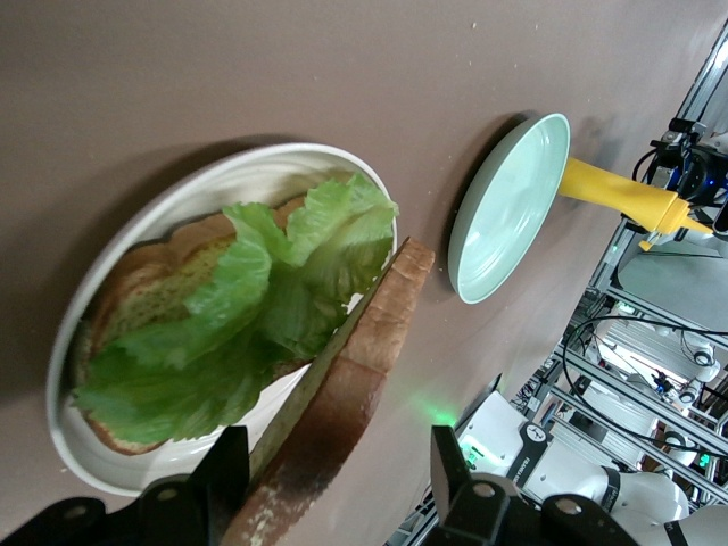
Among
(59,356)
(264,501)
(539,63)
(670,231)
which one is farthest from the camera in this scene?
(670,231)

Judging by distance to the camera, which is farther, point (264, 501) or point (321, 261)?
point (321, 261)

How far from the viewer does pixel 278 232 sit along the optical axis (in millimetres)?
190

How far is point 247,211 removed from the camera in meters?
0.180

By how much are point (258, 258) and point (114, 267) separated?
5.3 centimetres

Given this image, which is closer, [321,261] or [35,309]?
[35,309]

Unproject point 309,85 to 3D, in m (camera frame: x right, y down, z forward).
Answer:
(-0.027, -0.091, 0.208)

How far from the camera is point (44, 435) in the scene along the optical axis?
0.627ft

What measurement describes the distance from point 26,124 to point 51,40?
0.086 feet

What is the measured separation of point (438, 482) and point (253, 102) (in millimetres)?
165

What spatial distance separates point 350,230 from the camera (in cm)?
22.7

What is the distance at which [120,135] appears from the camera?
156 mm

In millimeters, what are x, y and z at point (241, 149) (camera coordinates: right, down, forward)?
(-57, -57, 197)

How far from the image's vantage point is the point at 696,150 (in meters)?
0.535

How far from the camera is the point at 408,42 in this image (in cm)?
24.5

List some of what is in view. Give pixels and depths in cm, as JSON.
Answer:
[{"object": "lettuce", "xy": [250, 324], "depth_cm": 20.6}]

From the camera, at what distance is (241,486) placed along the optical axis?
143 millimetres

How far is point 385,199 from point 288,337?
0.300 ft
